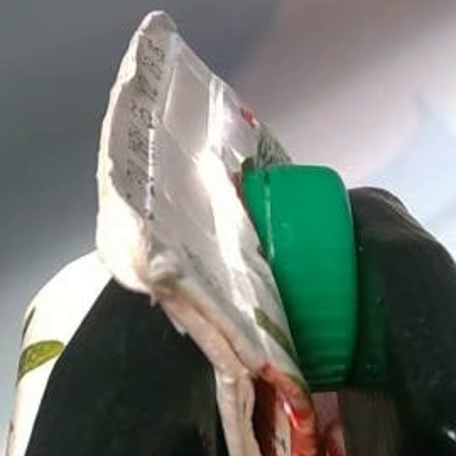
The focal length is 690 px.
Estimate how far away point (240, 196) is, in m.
0.082
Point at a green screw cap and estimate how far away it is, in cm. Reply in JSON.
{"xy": [296, 203], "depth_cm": 7.8}
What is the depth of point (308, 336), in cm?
7.2
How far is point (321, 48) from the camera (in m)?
0.327
